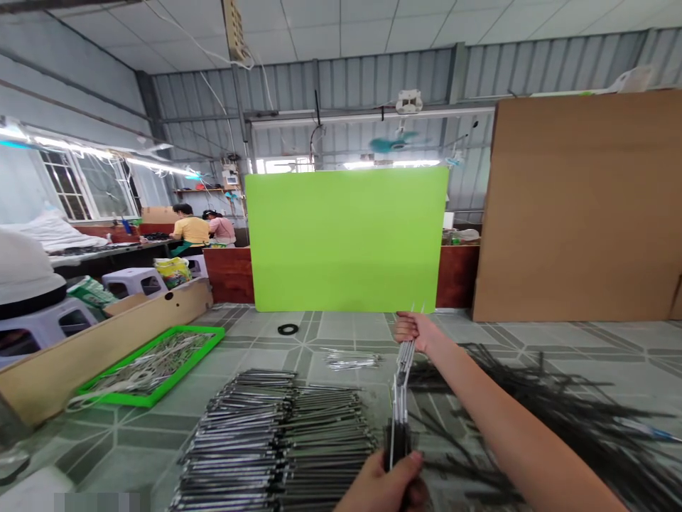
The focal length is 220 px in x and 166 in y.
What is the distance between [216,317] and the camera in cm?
73.6

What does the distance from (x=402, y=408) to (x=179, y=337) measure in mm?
602

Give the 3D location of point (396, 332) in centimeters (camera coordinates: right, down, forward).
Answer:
(10.1, 18.9, 42.1)

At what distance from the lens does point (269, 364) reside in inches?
19.83

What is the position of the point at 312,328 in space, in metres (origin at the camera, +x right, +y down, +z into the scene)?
(-0.089, 0.294, 0.675)

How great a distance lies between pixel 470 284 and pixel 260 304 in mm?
753

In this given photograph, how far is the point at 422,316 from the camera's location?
0.44 metres

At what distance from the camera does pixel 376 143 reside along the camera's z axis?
123.4 centimetres

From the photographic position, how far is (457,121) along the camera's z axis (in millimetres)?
3696

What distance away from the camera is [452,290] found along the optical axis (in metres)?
0.81

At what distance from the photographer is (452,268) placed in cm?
76.8

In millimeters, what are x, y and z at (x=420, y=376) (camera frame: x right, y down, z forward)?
(164, 335, 479)

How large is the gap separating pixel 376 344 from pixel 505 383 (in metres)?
0.27

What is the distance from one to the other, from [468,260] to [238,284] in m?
0.82

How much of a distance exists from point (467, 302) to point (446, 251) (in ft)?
0.95

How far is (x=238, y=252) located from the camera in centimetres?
74.4

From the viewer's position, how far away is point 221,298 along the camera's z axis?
0.83 metres
